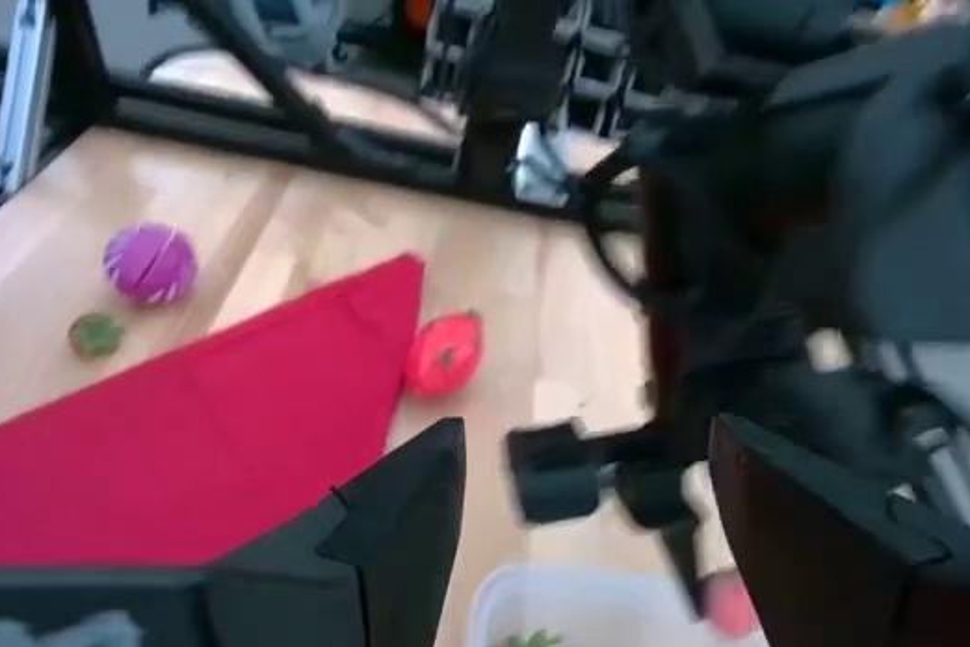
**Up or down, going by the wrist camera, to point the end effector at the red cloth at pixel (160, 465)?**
down

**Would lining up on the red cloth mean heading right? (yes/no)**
no

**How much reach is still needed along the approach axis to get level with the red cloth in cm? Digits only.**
19.9

